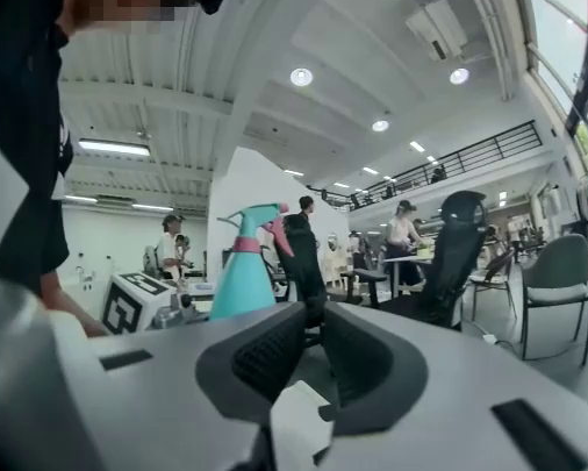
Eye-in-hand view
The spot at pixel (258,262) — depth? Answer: approximately 0.201 meters
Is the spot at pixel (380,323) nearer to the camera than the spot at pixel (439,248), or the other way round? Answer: the spot at pixel (380,323)
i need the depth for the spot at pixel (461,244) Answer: approximately 0.593 meters
